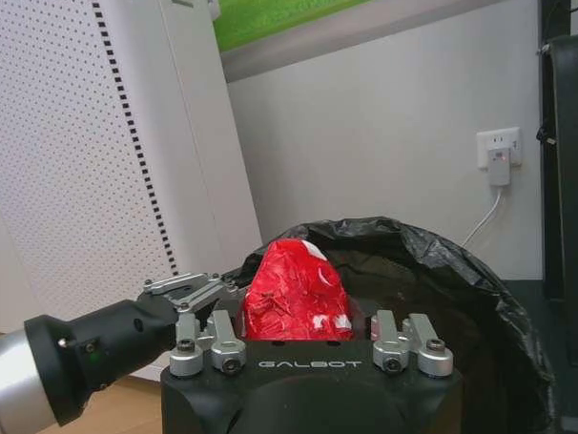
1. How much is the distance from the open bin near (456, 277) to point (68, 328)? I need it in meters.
Somewhere around 0.27 meters.
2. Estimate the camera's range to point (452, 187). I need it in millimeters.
That's 924 millimeters.
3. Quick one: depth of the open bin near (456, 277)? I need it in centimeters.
Around 28 centimeters.
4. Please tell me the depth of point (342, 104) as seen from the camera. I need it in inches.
Roughly 38 inches.
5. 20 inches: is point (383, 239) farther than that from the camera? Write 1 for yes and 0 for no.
0
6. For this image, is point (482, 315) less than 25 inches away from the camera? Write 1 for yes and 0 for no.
1
